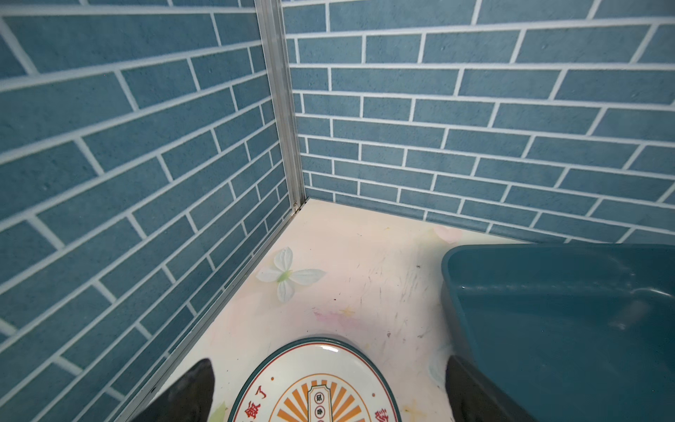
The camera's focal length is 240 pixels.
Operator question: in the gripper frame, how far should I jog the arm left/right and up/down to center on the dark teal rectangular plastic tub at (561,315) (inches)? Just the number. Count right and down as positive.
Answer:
(+12.8, +6.1)
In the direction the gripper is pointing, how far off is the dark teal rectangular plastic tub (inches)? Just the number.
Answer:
7.0
